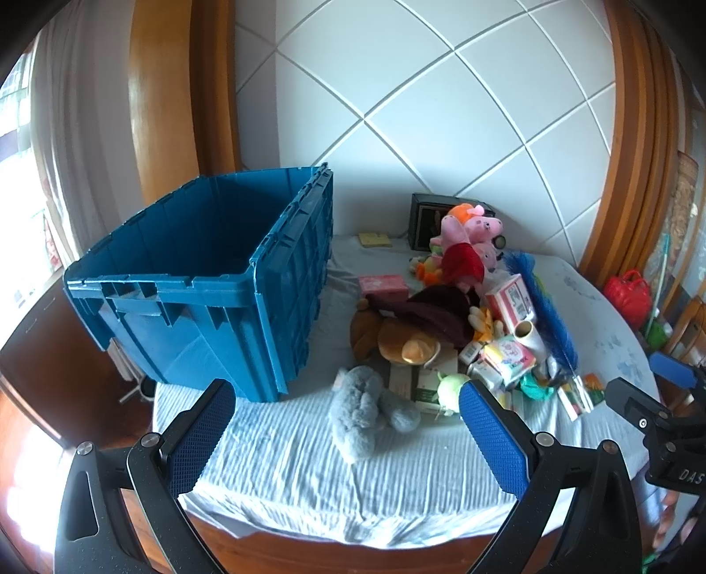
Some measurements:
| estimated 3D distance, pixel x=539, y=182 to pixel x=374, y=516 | 46in. |
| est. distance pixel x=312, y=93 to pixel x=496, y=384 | 38in. |
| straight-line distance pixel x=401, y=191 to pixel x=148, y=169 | 38in. |
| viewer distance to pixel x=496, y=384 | 16in. |
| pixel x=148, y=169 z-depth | 29in. |
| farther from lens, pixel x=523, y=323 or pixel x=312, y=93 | Pixel x=312, y=93. |
